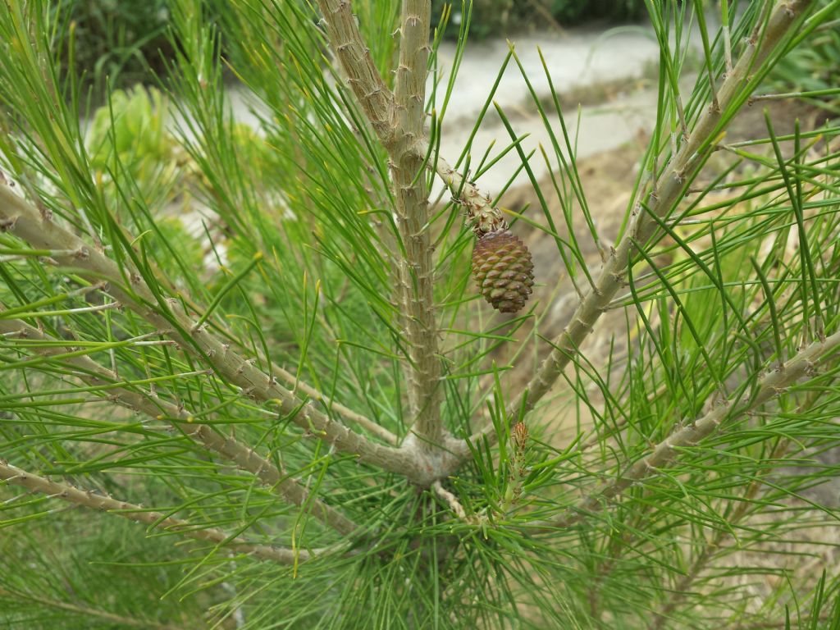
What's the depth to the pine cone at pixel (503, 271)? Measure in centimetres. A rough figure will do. ~35 centimetres
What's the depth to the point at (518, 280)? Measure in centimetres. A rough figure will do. ~35 centimetres
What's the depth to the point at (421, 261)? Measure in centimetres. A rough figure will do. ~40 centimetres
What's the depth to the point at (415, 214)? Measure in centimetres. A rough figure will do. ~39 centimetres
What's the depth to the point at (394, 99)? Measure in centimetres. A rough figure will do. ~37 centimetres
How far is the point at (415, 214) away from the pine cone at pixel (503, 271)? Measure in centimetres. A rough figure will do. ~6 centimetres
